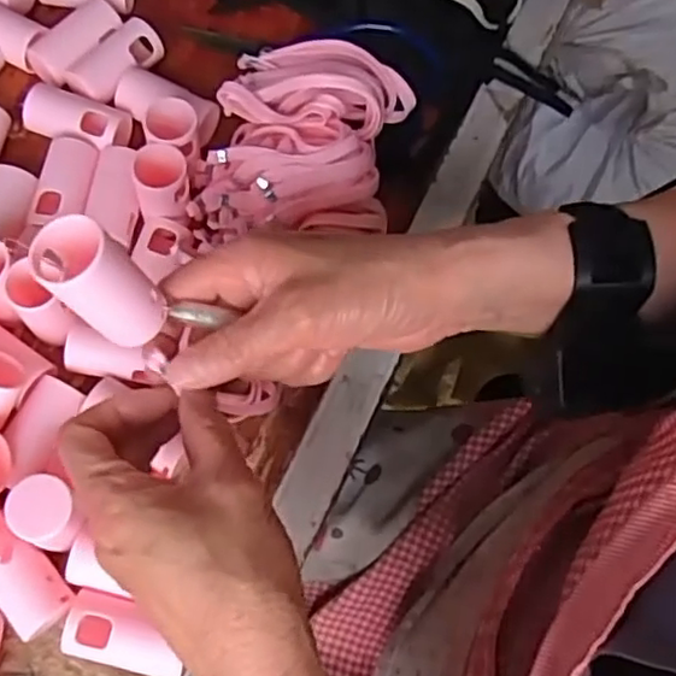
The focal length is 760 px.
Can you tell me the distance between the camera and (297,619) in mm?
263

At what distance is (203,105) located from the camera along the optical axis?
46.9 centimetres

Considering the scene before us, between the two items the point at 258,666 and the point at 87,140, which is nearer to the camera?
the point at 258,666

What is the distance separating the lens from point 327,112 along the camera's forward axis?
0.45m

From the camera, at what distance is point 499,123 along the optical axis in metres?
0.51

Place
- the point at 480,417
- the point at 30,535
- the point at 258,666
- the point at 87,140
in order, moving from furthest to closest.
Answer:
the point at 480,417
the point at 87,140
the point at 30,535
the point at 258,666

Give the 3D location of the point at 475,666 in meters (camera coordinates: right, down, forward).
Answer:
(0.060, 0.144, 0.339)

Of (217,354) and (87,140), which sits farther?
(87,140)

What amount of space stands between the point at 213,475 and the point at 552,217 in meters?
0.18

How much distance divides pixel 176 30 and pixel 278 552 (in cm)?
38.8

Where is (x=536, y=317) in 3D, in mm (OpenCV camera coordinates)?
(87, -9, 341)

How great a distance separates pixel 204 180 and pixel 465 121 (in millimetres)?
176

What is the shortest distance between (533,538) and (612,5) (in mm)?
721

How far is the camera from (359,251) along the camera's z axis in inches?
12.31

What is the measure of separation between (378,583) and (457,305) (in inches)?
8.60

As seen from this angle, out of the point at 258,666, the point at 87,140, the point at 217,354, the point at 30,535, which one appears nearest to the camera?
the point at 258,666

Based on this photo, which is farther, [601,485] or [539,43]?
[539,43]

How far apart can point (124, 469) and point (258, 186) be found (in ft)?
0.67

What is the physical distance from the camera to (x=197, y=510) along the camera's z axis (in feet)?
0.89

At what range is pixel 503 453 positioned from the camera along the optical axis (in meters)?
0.47

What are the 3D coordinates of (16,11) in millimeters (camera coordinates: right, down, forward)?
(-217, -220, 493)

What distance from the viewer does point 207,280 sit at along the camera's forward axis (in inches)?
12.86

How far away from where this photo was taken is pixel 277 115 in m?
0.45
